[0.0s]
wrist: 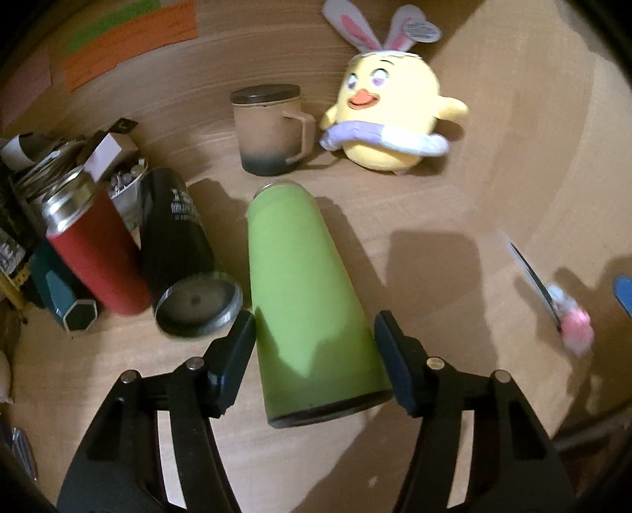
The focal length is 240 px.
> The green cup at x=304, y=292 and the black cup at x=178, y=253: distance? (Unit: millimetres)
90
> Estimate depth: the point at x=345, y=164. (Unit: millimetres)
342
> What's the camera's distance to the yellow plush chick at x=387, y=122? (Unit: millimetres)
241
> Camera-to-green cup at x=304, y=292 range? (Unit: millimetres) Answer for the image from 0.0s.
115
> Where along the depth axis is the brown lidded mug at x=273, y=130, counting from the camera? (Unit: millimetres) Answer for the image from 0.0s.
259
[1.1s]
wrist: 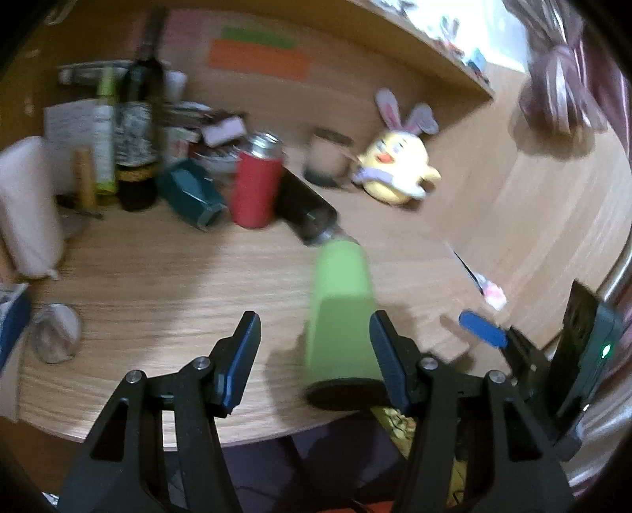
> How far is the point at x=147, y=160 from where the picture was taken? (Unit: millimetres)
252
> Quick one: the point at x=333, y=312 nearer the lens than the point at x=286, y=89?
yes
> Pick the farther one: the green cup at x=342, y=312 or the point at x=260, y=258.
point at x=260, y=258
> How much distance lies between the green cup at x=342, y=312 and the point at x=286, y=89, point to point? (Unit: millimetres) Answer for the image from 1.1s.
461
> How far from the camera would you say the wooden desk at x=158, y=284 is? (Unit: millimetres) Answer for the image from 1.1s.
216
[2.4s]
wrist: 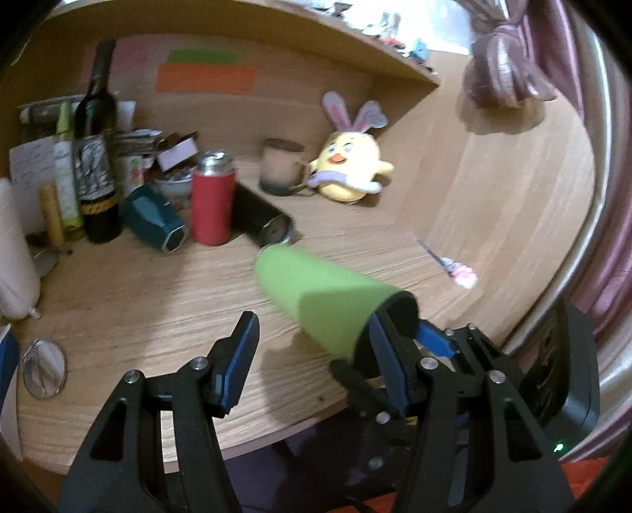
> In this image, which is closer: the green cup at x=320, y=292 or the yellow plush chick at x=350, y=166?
green cup
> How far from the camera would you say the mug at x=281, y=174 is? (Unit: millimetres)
496
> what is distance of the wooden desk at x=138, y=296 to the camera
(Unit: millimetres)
219
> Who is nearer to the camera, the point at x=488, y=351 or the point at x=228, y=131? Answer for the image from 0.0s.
point at x=488, y=351
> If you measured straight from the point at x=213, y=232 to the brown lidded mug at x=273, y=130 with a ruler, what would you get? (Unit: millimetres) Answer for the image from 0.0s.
138
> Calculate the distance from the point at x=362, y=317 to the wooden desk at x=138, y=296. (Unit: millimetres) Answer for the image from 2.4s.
242
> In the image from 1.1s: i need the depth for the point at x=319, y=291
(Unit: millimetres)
224
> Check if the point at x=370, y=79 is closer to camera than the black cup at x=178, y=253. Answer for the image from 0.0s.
no
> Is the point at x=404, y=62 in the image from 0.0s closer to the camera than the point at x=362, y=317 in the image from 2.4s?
no
